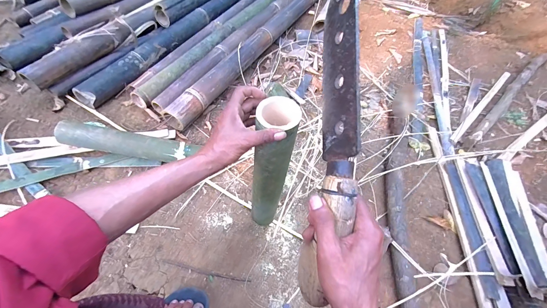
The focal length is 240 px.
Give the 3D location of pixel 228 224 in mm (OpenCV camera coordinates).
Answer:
(-125, 197, 678)

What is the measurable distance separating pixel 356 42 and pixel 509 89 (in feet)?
4.080

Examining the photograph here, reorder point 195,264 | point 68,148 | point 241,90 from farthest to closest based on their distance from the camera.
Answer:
point 68,148
point 195,264
point 241,90

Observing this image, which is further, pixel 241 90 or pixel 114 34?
pixel 114 34

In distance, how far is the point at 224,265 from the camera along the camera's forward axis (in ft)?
2.044

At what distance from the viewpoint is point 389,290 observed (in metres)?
0.612

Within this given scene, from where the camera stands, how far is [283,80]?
3.484ft

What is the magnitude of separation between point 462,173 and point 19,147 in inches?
54.66

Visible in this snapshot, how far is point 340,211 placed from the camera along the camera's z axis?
0.775ft

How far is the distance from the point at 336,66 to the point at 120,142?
2.124 ft

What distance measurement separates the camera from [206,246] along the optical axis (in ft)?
2.105

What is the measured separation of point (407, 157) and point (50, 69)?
1.252m

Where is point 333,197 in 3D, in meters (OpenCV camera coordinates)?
(0.060, 0.044, 0.241)

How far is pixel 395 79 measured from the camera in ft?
3.650

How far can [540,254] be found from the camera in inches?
27.04

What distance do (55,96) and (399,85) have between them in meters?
1.339

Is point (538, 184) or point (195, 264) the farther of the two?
point (538, 184)

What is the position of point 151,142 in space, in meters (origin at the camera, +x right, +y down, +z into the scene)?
(-0.358, -0.032, 0.708)

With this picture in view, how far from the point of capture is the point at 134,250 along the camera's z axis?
24.48 inches

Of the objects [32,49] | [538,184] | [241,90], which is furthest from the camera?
[32,49]

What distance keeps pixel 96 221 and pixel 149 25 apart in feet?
3.393

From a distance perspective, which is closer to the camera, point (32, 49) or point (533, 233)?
point (533, 233)

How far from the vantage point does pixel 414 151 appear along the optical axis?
87.3 centimetres
